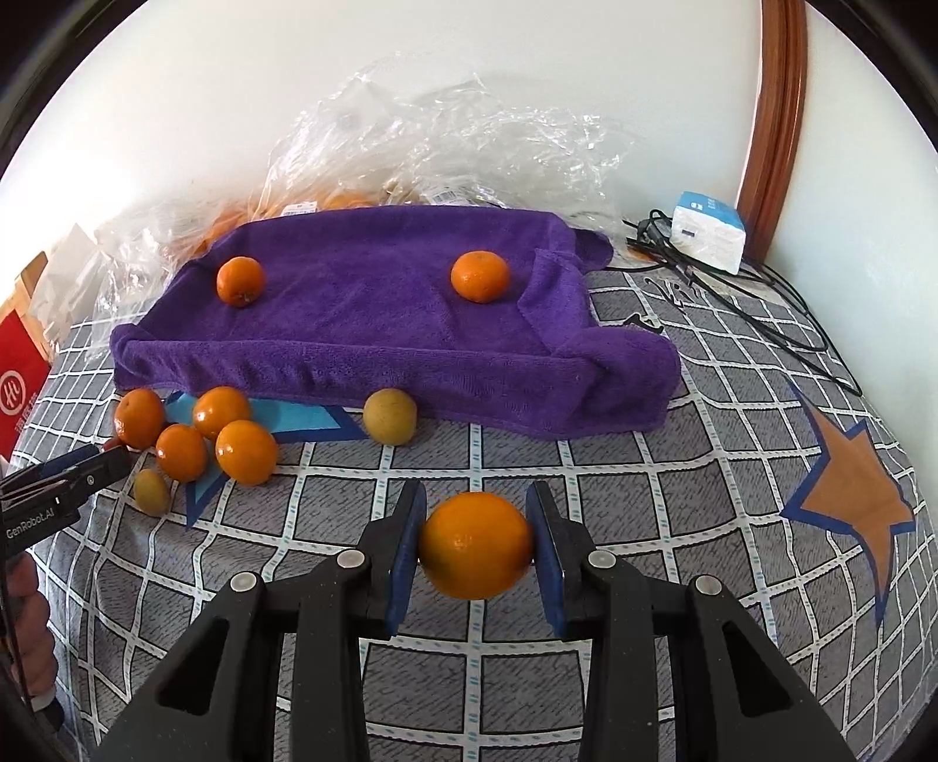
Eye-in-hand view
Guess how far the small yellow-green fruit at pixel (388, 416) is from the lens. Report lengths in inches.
around 6 in
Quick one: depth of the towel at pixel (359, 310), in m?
around 0.24 m
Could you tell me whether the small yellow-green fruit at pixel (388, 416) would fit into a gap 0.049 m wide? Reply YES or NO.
YES
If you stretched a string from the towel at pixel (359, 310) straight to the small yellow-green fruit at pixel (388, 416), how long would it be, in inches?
around 4 in
